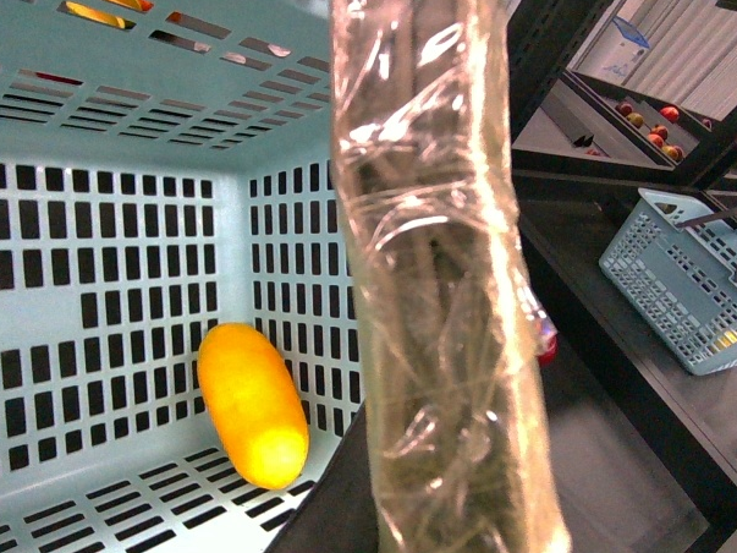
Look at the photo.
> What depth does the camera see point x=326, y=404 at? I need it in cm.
Looks like 30.6 centimeters.
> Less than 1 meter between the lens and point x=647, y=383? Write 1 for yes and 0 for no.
1
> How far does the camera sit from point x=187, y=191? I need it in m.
It's roughly 0.338 meters from the lens.
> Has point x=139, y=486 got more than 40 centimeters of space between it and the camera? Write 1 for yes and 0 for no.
0
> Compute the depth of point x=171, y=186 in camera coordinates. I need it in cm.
Point x=171, y=186 sits about 32.9 centimeters away.
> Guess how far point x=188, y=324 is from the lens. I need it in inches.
It's about 13.1 inches away.
